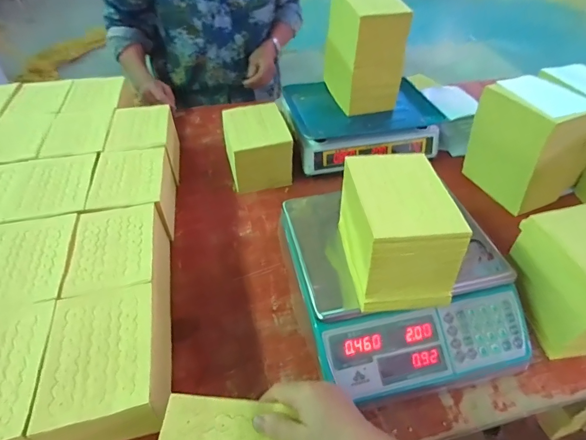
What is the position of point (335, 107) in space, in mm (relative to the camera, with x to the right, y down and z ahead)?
(98, -257, 847)

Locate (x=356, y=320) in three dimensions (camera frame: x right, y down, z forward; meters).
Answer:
(0.085, 0.135, 0.503)

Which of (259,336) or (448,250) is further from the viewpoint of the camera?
(259,336)

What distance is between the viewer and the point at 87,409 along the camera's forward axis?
393 mm

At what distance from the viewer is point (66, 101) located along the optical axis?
0.823 metres

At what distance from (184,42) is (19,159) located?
1.744ft

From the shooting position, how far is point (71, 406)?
39.6cm

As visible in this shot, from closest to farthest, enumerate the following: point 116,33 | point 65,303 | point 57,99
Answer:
point 65,303
point 57,99
point 116,33

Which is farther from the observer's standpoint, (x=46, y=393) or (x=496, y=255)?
(x=496, y=255)

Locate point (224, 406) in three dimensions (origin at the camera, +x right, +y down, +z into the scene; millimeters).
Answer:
(-73, 199, 404)

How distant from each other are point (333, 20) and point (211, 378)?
2.357 ft

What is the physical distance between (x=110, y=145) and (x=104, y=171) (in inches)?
3.11

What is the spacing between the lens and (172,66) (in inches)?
42.43

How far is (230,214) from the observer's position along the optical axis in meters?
0.742

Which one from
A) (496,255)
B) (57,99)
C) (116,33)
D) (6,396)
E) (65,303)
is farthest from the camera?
(116,33)

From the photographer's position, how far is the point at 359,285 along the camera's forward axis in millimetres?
490

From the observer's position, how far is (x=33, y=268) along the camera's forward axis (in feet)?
1.708

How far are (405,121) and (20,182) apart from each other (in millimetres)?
754

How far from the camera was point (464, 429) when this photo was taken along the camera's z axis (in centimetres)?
48.3

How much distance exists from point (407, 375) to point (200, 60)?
3.053ft

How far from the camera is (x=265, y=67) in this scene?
3.328 ft

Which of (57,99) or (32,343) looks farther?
(57,99)

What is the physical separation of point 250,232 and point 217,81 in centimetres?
57.4
